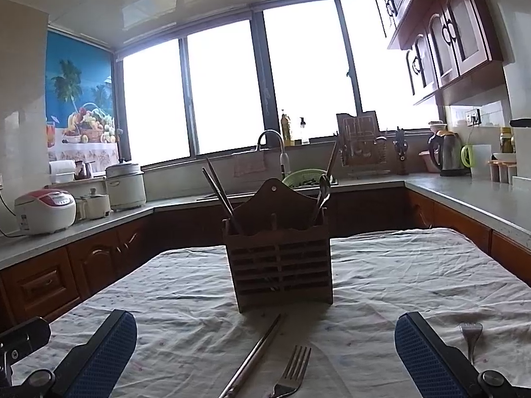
| the shared slatted wooden utensil holder width (centimeters) | 14.4 |
| nearer to lens (the kettle at (443, 145) / the fork at (289, 382)) | fork |
| depth reading for the metal spoon at (472, 330) (centimeters) | 27.1 |
